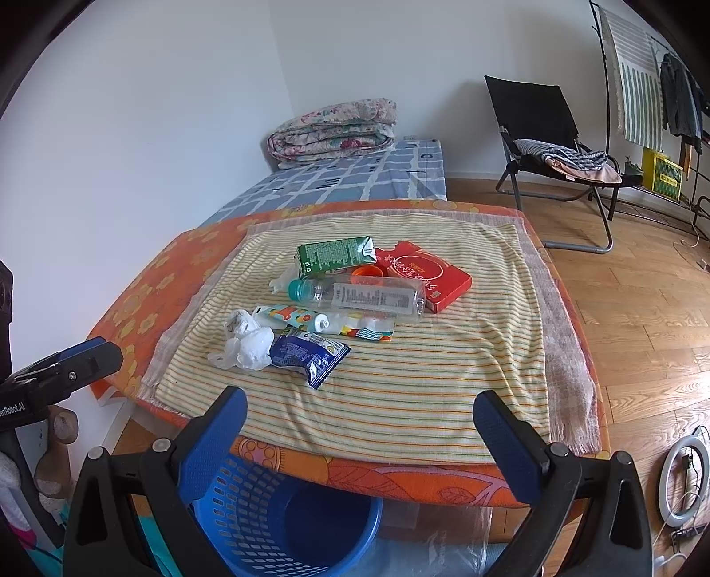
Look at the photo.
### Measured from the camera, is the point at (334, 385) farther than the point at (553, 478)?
Yes.

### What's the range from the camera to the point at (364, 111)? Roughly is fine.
Roughly 113 centimetres.

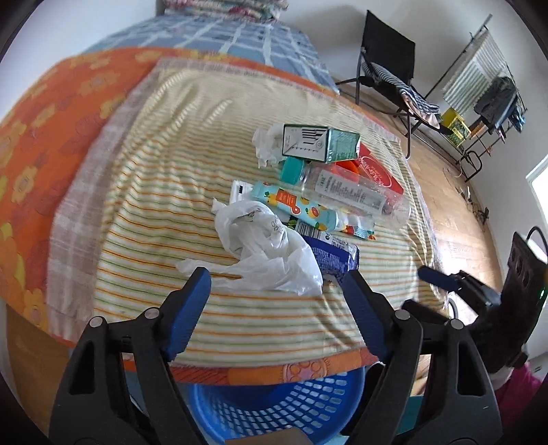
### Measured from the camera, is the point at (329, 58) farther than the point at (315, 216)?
Yes.

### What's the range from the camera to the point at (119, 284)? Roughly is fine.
Roughly 15 centimetres.

